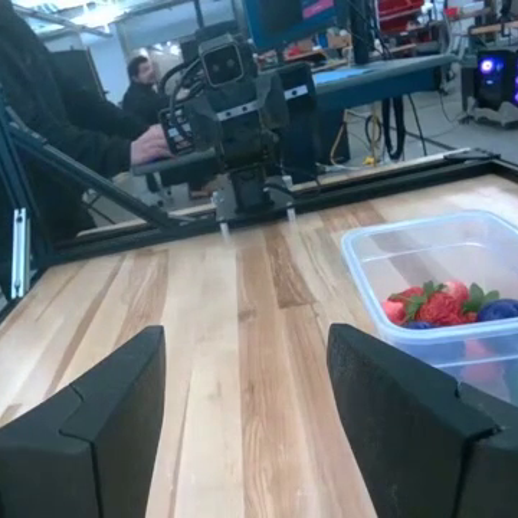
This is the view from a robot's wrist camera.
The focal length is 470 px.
Which side would I find the red strawberry at x=455, y=288 on relative to my fingers, left or right?
right
What's the forward offset of the red strawberry at x=455, y=288 from the fingertips along the tool axis (centimetres)? Just the number.
24.9
